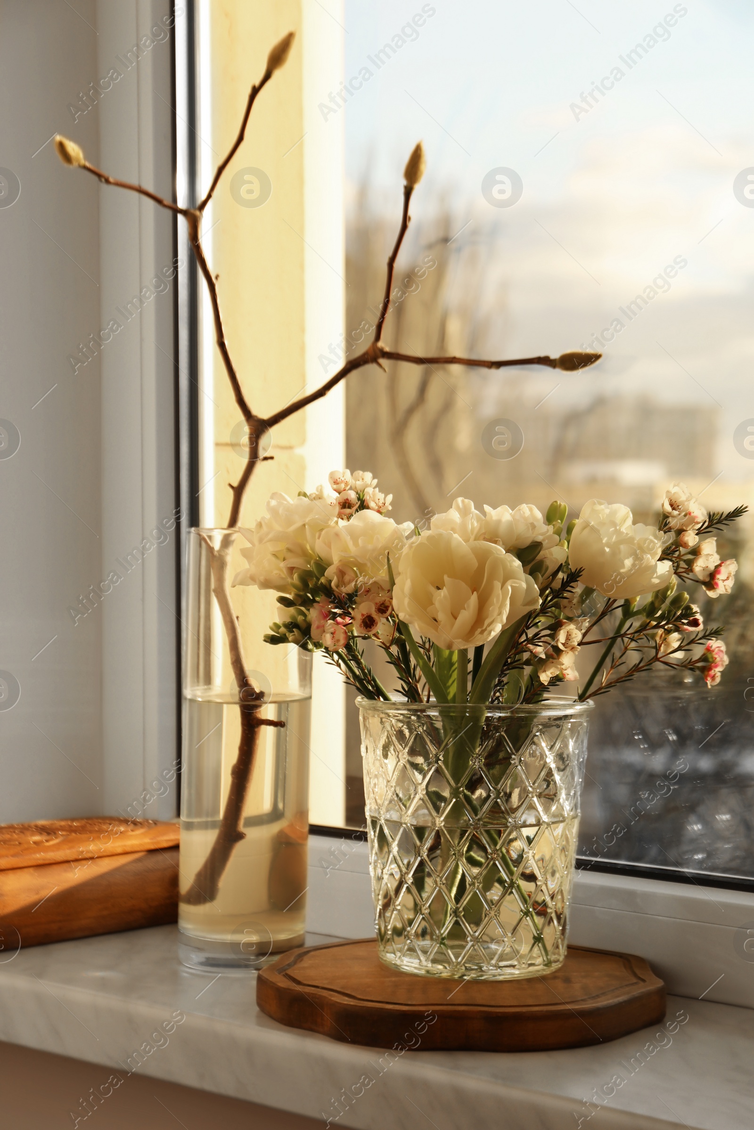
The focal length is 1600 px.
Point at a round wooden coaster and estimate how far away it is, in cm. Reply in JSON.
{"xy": [460, 1006], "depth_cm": 82.1}
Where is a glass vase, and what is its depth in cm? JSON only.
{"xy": [240, 770], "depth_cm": 95.0}
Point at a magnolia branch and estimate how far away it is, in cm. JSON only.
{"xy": [259, 425], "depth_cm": 96.3}
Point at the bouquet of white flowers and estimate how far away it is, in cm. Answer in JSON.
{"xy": [491, 592], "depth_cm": 78.3}
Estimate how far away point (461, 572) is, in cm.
78.7
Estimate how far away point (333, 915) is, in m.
1.038
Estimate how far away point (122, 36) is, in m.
1.168
